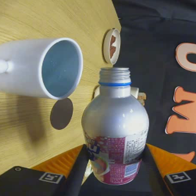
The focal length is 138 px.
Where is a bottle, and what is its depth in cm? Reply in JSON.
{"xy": [114, 122], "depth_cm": 10.5}
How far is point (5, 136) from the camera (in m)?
0.143
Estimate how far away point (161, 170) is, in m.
0.085
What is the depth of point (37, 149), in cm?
22.0
